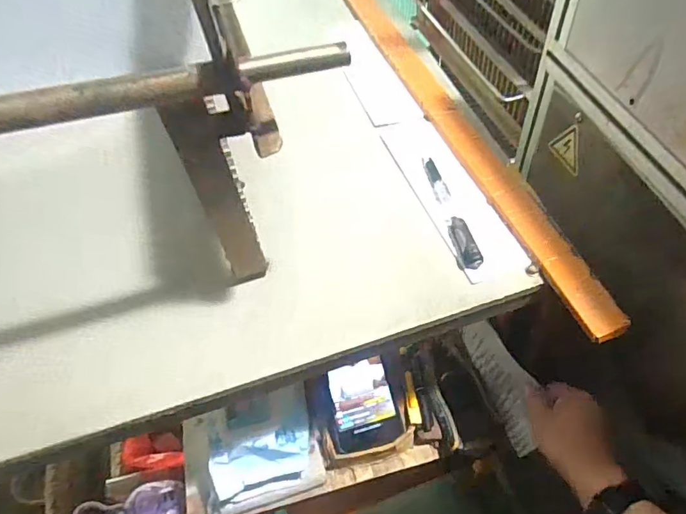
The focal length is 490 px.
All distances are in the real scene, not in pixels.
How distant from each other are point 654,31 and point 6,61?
1.914ft

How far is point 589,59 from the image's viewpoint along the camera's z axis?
402 millimetres

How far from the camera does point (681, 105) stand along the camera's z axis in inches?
12.70

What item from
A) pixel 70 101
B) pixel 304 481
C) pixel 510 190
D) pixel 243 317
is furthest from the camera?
pixel 304 481

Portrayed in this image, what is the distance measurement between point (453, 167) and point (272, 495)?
0.403 metres

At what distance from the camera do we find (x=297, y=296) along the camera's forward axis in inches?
15.94

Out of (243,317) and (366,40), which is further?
(366,40)

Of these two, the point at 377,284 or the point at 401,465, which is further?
the point at 401,465

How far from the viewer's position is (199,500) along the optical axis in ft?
1.816

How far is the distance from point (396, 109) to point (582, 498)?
1.418 feet

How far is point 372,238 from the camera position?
1.450ft

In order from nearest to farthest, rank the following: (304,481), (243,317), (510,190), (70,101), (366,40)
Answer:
(70,101) → (243,317) → (510,190) → (304,481) → (366,40)

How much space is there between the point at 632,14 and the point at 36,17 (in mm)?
530

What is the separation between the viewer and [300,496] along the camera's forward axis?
543 millimetres

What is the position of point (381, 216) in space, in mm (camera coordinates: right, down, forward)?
(38, -36, 458)

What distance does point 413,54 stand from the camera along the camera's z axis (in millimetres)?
604

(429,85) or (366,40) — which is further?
(366,40)

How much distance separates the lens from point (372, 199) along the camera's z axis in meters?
0.473

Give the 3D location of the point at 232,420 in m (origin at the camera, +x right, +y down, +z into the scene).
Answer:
(-0.109, 0.168, 0.501)

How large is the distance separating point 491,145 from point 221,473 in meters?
0.428

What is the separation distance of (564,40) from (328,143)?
0.806 ft

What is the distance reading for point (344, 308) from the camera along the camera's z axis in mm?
394

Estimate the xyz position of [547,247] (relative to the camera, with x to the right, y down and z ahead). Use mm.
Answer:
(173, -8, 391)
